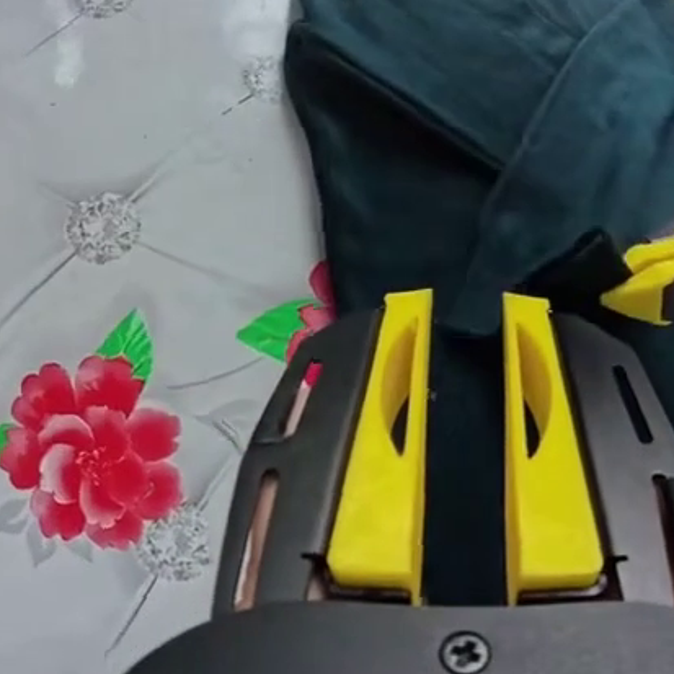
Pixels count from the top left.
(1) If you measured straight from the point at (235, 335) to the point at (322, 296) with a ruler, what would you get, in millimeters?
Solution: 44 millimeters
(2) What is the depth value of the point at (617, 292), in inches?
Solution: 6.5 inches
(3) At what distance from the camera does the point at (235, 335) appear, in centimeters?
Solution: 20.6 centimeters
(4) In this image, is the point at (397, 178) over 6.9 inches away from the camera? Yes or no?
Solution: Yes
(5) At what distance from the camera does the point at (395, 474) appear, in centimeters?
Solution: 7.8 centimeters
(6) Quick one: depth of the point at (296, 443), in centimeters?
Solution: 8.6 centimeters
